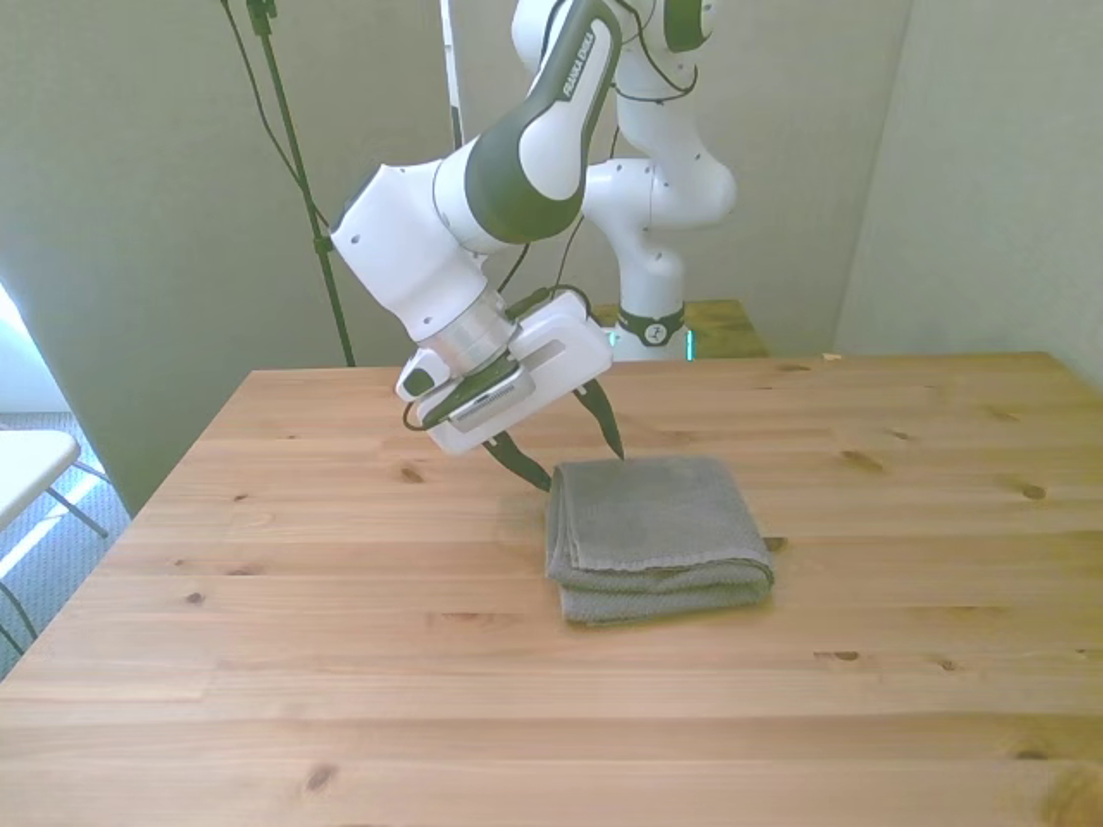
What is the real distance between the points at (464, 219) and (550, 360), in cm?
14.5
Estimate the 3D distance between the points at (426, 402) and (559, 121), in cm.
27.6
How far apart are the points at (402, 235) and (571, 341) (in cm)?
17.1
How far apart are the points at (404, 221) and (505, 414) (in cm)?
20.5
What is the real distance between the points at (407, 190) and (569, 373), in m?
0.210
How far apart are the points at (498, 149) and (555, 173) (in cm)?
4.7
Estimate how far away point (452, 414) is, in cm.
66.3
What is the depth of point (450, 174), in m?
0.567
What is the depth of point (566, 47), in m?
0.570
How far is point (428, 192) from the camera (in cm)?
58.9
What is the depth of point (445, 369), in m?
0.608
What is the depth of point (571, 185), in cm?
54.1
